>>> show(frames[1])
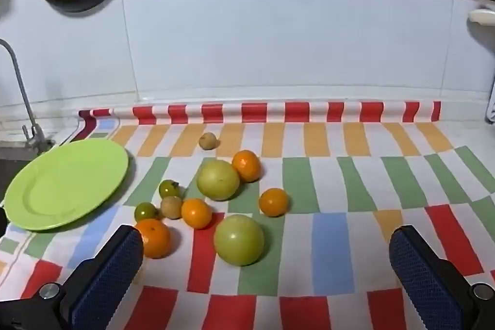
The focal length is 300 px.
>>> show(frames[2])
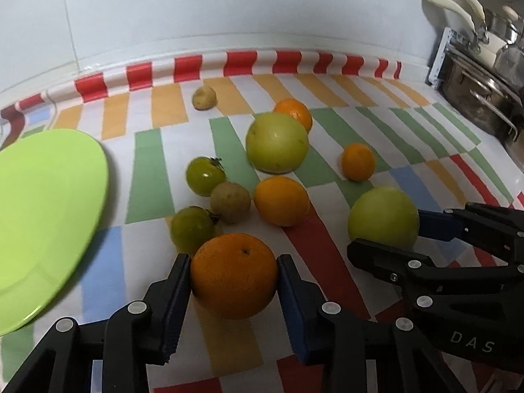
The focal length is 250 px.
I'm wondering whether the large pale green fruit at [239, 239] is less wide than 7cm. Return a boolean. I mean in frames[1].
True

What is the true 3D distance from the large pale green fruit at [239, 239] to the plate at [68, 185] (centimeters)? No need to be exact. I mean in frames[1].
29cm

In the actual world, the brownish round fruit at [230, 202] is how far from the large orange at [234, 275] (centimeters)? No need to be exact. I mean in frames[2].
Just about 7cm.

